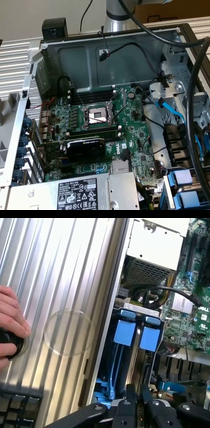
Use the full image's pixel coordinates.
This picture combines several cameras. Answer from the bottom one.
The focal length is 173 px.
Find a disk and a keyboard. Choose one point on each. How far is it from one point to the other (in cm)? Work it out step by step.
Disk: at (68, 332), depth: about 34.3 cm
Keyboard: at (9, 405), depth: about 28.9 cm
Difference in the image plane: about 14.7 cm
Depth difference = 34.3 - 28.9 = 5.4 cm
Distance = sqrt(difference in the image plane^2 + depth difference^2) = sqrt(14.7^2 + 5.4^2) = 15.7 cm
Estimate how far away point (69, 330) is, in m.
0.343
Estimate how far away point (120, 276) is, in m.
0.215
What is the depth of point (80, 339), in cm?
34.7
